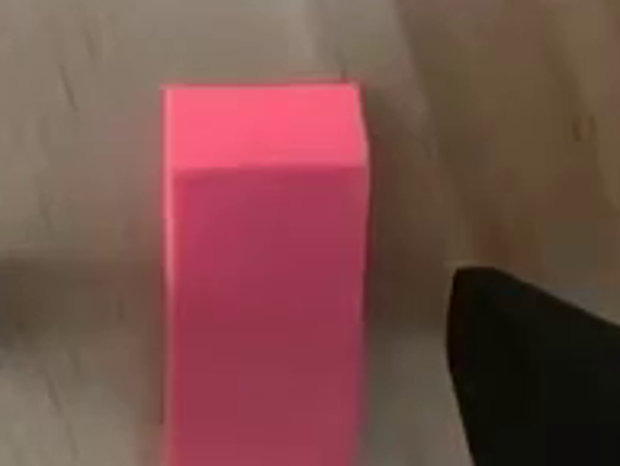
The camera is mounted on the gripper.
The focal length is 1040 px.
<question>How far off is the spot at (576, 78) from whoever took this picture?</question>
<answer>around 11.6 cm</answer>
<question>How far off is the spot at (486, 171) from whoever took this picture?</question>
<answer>around 11.8 cm</answer>
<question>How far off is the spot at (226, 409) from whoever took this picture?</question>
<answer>around 10.2 cm</answer>
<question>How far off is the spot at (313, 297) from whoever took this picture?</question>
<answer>around 9.9 cm</answer>
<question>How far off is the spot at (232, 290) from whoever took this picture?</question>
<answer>around 9.8 cm</answer>
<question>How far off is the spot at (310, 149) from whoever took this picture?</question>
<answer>around 9.6 cm</answer>
